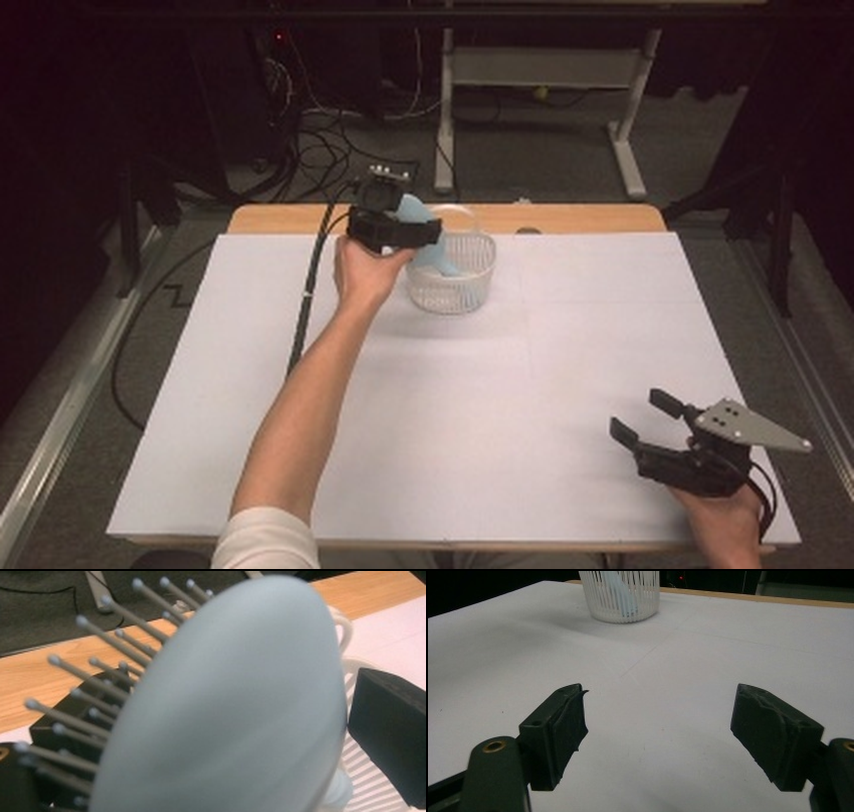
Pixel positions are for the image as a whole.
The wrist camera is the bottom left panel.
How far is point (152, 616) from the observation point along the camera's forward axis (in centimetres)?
123.5

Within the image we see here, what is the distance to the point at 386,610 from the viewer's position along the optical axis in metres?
0.362

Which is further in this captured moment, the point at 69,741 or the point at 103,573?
the point at 103,573

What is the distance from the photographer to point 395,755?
0.082m

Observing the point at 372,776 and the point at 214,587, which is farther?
the point at 214,587

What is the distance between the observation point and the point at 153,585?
4.422ft

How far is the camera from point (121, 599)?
4.167 ft

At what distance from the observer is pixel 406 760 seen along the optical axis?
7.8cm

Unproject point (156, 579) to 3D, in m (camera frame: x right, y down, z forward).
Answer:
(-0.260, -0.517, 1.369)

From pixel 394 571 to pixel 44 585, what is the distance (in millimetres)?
1320

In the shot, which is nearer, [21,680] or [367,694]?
[367,694]

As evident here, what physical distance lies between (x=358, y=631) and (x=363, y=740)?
283 mm

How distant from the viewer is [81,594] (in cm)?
126.2

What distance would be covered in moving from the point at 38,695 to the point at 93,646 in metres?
0.074

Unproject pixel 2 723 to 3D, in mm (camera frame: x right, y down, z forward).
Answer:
(-182, 28, 255)

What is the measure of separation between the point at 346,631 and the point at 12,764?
151 millimetres

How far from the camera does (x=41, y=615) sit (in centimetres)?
117.5
